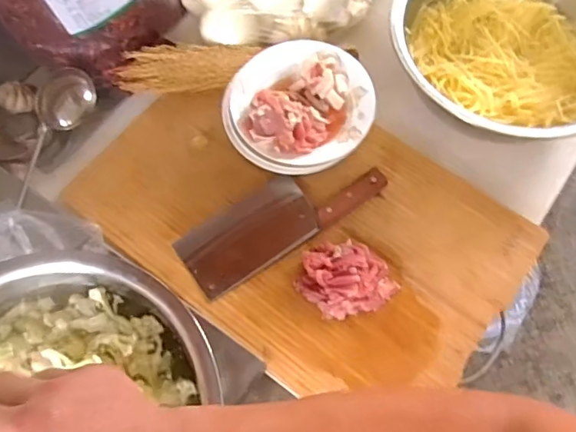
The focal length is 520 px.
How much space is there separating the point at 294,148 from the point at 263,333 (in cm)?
25.0

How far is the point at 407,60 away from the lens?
0.73 m

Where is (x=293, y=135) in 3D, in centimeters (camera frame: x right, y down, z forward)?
(0.7, -10.8, 70.2)

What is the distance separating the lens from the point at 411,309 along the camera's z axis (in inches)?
26.75

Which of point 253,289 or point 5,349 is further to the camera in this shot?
point 253,289

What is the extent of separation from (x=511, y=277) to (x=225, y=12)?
56.0 cm

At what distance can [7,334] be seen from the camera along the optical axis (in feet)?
1.90

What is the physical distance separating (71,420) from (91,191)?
0.47 metres

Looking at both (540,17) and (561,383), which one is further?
(561,383)

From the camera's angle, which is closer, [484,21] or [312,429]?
[312,429]

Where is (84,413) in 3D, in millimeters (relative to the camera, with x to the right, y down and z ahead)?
(-125, 122, 321)

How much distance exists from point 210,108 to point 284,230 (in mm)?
237

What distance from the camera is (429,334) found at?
26.29 inches

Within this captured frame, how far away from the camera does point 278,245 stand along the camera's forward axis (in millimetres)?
709

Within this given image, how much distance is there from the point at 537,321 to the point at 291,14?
45.49 inches

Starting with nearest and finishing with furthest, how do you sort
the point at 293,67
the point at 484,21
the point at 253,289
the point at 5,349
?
the point at 5,349 → the point at 253,289 → the point at 293,67 → the point at 484,21

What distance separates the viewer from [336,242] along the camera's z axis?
71.8 cm

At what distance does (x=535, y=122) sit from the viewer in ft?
2.51

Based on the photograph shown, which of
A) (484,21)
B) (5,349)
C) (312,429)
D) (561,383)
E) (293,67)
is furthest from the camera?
(561,383)

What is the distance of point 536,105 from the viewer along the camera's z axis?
784 millimetres

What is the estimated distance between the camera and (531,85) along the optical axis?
79.7 centimetres

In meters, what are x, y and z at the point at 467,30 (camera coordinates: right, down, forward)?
(0.290, -0.300, 0.840)

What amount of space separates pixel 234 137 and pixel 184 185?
10.2 cm
